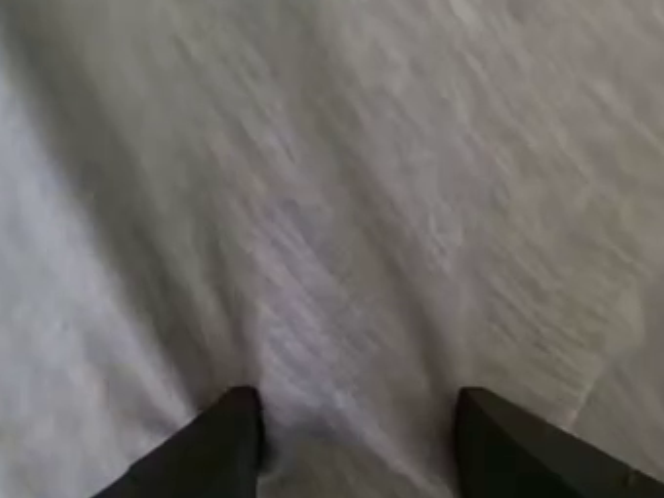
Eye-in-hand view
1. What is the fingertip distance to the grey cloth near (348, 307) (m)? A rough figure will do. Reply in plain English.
Straight-line range from the fingertips to the grey cloth near (348, 307): 0.02 metres.
